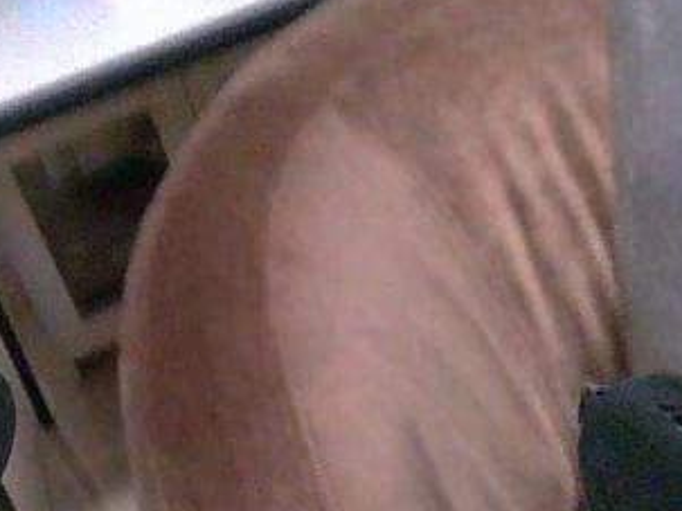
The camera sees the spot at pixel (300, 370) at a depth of forty-four centimetres.
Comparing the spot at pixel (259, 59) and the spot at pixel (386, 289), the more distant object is the spot at pixel (259, 59).
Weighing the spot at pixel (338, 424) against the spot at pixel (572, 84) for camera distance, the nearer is the spot at pixel (338, 424).
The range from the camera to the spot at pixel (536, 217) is fifty-eight centimetres.
